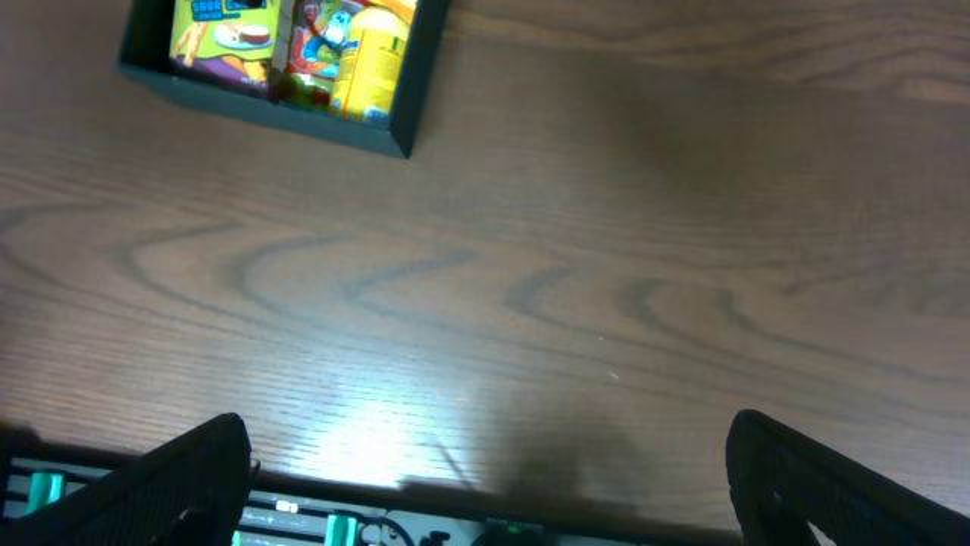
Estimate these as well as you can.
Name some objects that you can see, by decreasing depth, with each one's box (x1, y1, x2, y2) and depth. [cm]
black tray: [118, 0, 449, 158]; 36.8 cm
yellow bottle: [330, 8, 409, 127]; 36.0 cm
yellow food box: [170, 0, 282, 93]; 35.8 cm

